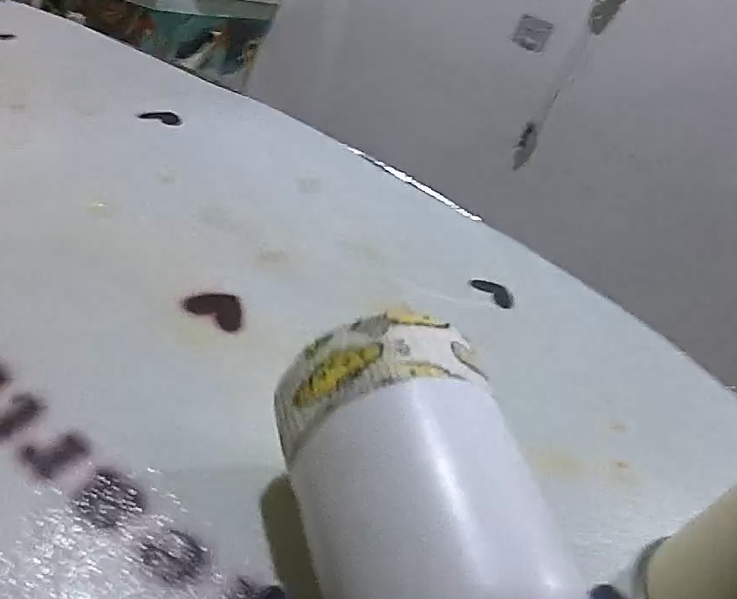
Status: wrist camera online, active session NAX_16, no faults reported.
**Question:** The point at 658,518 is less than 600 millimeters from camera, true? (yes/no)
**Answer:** yes

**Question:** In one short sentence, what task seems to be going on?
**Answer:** A white cylinder with a patterned band is being handled or approached over a table, though the exact task is unclear.

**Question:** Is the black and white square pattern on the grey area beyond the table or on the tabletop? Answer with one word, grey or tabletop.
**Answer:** Grey

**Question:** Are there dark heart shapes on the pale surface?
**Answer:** Yes, there are.

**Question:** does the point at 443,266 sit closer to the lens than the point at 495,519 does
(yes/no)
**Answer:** no

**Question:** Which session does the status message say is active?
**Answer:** NAX_16

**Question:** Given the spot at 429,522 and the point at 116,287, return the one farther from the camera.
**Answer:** the point at 116,287

